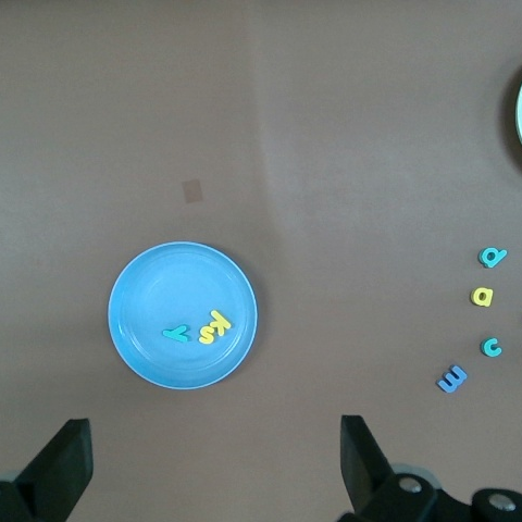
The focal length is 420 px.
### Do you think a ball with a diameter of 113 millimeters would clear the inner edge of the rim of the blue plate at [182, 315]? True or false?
true

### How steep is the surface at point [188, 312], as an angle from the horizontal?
1°

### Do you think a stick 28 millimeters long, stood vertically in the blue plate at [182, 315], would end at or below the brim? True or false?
false

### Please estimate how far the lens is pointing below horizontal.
87°

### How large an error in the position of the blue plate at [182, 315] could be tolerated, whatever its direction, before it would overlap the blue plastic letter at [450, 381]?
263 millimeters

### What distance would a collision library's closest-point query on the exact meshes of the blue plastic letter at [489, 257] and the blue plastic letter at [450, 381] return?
141 millimeters

